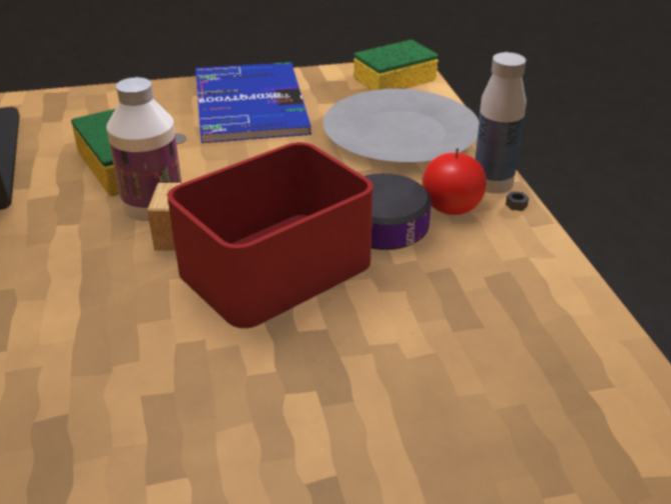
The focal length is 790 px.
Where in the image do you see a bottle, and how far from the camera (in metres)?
[501, 122], 0.749 metres

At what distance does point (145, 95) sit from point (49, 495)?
34.9 centimetres

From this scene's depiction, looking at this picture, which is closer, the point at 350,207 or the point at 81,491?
the point at 81,491

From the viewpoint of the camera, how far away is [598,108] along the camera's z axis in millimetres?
2569

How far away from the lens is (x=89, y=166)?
830 mm

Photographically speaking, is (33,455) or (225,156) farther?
(225,156)

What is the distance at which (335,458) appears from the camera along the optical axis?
53.2cm

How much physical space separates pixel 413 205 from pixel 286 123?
242mm

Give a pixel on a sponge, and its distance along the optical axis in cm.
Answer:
[395, 66], 96.6 cm

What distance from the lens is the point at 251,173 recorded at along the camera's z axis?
699 millimetres

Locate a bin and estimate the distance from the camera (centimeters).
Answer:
(260, 210), 72.7 centimeters

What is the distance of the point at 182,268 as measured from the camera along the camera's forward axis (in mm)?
676

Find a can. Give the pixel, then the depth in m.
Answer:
[398,211], 0.708 m

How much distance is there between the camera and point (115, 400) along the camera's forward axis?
576 millimetres

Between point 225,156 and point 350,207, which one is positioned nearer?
point 350,207

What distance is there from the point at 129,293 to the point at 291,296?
13.8cm

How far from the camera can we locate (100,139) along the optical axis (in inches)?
31.63

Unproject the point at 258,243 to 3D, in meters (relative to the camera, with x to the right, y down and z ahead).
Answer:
(-0.058, -0.006, 0.595)

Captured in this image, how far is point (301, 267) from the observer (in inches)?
25.15

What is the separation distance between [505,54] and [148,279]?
1.267ft

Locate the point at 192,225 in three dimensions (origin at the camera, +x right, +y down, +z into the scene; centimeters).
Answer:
(-11.1, -2.1, 62.2)
